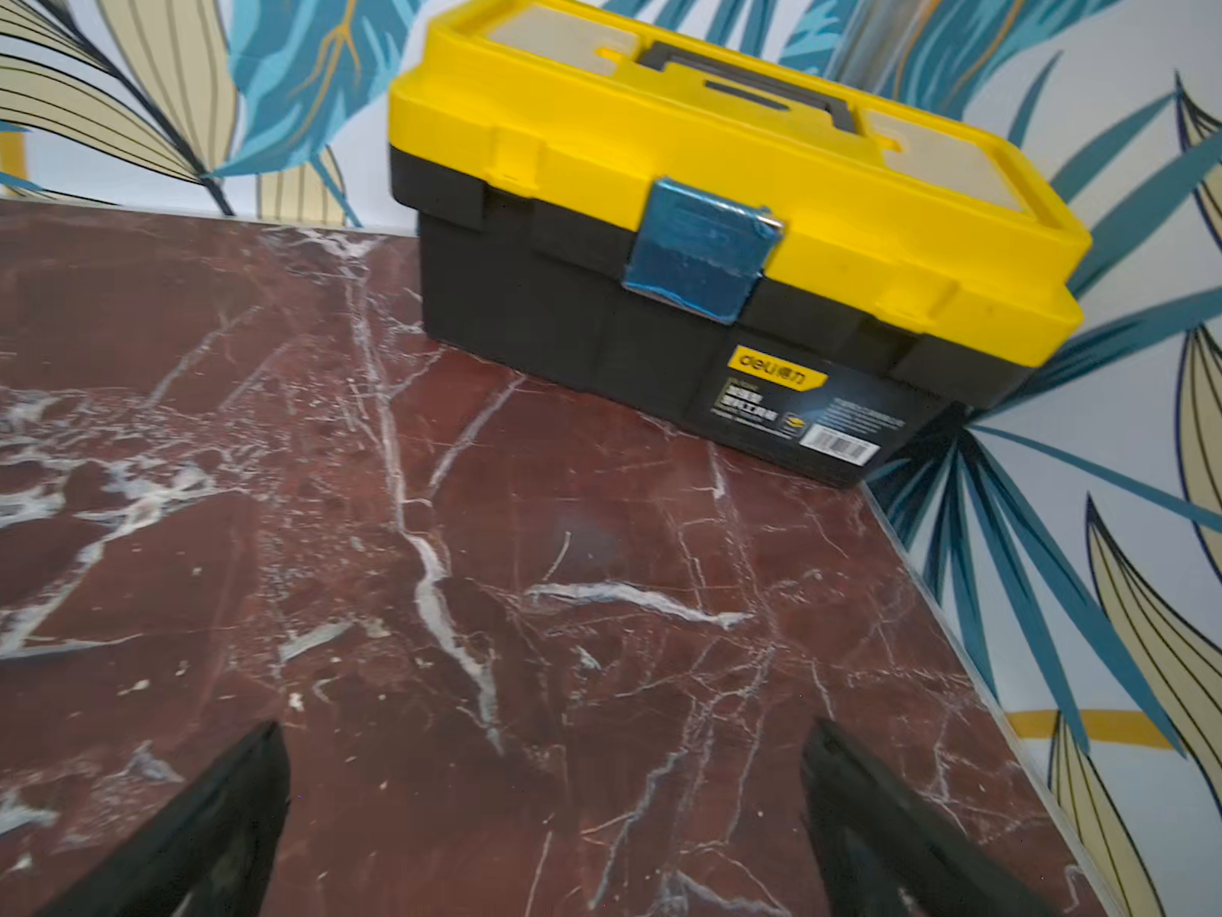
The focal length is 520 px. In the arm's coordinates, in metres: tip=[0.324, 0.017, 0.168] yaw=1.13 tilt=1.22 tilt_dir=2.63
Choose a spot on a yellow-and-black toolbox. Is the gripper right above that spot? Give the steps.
Yellow-and-black toolbox: pixel (719, 240)
Going straight down, the gripper lands at: (479, 862)
Gap right in the image ≈ 0.090 m
Gap up in the image ≈ 0.221 m
Image right, in the arm's axes = (cos(yaw), sin(yaw)) = (cos(1.13), sin(1.13)) = (0.427, 0.904)
Image up, in the arm's axes = (-sin(yaw), cos(yaw)) = (-0.904, 0.427)
Move = gap right * image right + gap up * image up = 0.090 * (0.427, 0.904) + 0.221 * (-0.904, 0.427) = (-0.161, 0.176) m
Target = tip + move = (0.324, 0.017) + (-0.161, 0.176) = (0.163, 0.193) m
Distance to move = sqrt((-0.161)^2 + 0.176^2) = 0.239 m
Lined up (within 0.02 m)? 0.239 >= 0.02, so no
